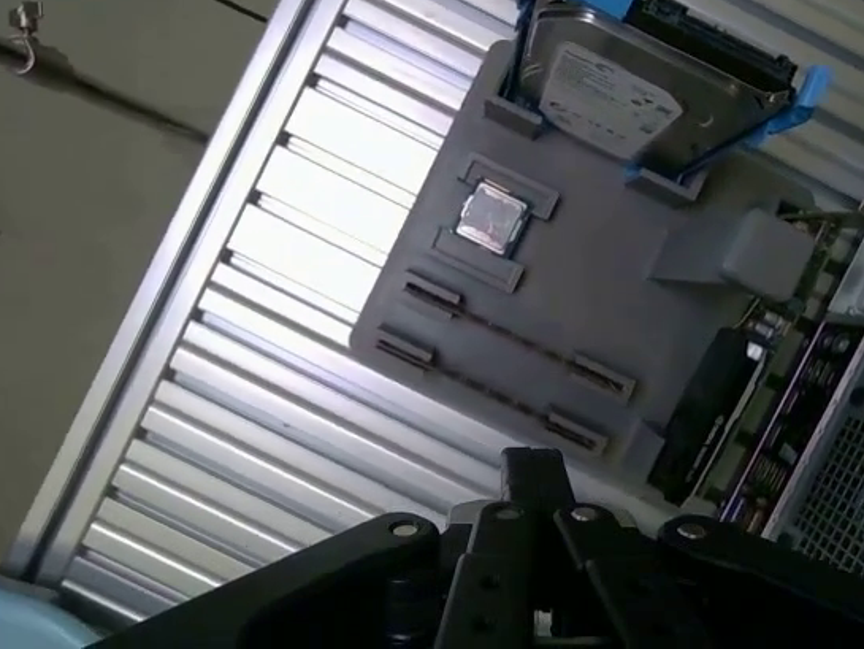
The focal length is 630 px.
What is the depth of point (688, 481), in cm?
30.3
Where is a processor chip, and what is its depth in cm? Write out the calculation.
Pixel: (492, 219)
Edge pixels: (463, 203), (520, 231)
Apparent span = √((520 − 463)² + (231 − 203)²) = 64 px
True span ≈ 3.6 cm
Depth = focal length × true span / apparent span = 630 × 3.6 / 64 = 35.4 cm
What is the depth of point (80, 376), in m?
1.176
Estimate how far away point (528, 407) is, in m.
0.369
